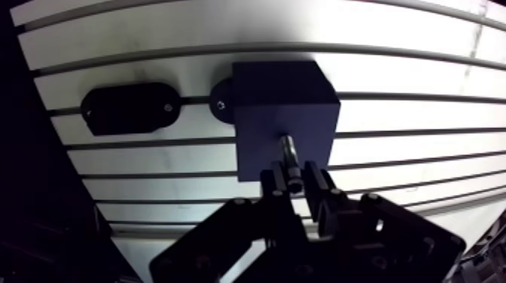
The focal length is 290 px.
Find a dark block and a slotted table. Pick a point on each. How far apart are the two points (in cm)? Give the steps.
Dark block: at (271, 98), depth ≈ 19.7 cm
Slotted table: at (414, 74), depth ≈ 25.1 cm
Difference in the image plane ≈ 16.0 cm
Depth difference = 25.1 − 19.7 = 5.4 cm
Straight-line distance = √(difference in the image plane² + depth difference²) = √(16.0² + 5.4²) = 16.9 cm
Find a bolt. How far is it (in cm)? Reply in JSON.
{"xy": [288, 154], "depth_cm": 18.6}
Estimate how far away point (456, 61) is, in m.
0.241
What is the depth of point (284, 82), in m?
0.214
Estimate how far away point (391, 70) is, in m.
0.248
